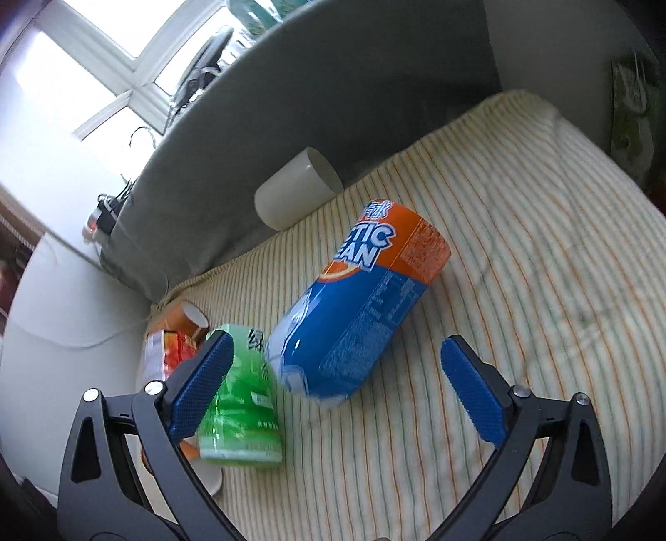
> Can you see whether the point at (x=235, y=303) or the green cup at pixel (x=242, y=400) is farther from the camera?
The farther one is the point at (x=235, y=303).
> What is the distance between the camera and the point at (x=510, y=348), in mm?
Its depth is about 118 millimetres.
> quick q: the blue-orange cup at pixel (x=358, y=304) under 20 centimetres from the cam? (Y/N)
Y.
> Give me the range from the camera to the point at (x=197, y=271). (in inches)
The camera is 17.5 inches from the point at (x=197, y=271).
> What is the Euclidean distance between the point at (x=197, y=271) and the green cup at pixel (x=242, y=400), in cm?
~35.4 centimetres
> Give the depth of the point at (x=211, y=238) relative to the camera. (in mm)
Approximately 392 millimetres.
